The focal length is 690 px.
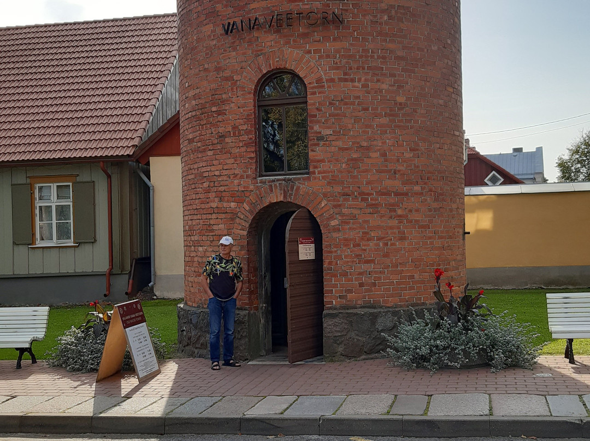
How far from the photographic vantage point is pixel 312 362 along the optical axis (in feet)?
33.3

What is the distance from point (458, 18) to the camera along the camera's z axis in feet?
37.9

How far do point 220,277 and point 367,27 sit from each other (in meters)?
4.28

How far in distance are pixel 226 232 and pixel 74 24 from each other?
16.3 meters

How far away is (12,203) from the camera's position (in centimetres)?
1944

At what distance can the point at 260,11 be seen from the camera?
10414mm

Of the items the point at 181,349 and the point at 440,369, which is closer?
the point at 440,369

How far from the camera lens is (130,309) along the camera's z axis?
966 cm

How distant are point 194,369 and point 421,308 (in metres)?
3.44

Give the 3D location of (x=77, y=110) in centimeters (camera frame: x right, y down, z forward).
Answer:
(-635, -322, 2023)

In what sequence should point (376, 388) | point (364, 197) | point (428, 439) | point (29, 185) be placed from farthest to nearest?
point (29, 185) > point (364, 197) > point (376, 388) > point (428, 439)

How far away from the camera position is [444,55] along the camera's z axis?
10.9 m

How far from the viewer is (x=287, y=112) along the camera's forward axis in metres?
10.7

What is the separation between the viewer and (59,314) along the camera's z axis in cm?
1719

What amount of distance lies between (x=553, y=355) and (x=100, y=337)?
6.67 metres

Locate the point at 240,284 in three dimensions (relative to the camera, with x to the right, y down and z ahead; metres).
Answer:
(-0.80, 0.94, 10.18)

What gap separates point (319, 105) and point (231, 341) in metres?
3.73

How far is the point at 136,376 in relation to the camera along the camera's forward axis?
9648mm

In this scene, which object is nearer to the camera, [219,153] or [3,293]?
[219,153]

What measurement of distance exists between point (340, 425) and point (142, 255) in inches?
553

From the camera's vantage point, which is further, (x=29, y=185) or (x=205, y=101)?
(x=29, y=185)

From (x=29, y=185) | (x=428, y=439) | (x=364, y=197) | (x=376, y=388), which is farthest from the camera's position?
(x=29, y=185)

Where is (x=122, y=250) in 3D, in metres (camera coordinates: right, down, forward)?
(-4.80, 0.83, 19.27)
